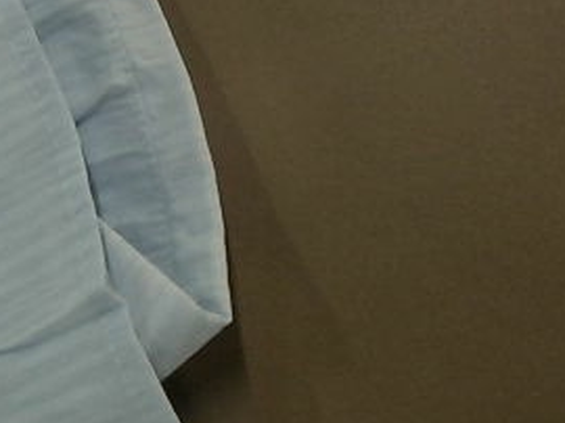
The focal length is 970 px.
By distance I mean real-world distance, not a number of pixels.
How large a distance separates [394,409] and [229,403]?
0.038 meters

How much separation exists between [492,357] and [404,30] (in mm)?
76

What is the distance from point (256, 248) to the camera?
0.230 m

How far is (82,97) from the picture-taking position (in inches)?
9.45

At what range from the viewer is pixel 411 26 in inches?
8.98

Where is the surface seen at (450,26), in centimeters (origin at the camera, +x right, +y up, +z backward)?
(3.9, 4.3, -22.6)

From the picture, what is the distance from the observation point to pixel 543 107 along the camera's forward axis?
22.0 centimetres

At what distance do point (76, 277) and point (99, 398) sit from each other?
29 mm

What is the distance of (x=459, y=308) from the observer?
0.716ft

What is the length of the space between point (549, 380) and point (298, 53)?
0.092m

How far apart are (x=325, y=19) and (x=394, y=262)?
60 mm

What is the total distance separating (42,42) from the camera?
245 millimetres

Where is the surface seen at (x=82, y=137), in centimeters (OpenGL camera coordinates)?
(-5.0, 1.9, -23.9)

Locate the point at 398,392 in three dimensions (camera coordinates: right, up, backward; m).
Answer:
(0.025, -0.040, -0.219)

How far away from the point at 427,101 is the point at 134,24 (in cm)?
7.5

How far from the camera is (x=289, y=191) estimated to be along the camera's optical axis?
23.0 centimetres

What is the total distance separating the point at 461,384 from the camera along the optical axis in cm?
21.6

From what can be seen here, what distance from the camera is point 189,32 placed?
0.240m
